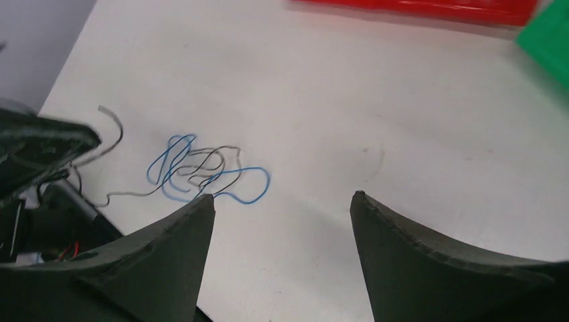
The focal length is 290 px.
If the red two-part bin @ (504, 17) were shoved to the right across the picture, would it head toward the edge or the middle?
the edge

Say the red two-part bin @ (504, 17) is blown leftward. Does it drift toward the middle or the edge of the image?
the middle

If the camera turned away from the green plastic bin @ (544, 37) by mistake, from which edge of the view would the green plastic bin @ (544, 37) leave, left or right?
right

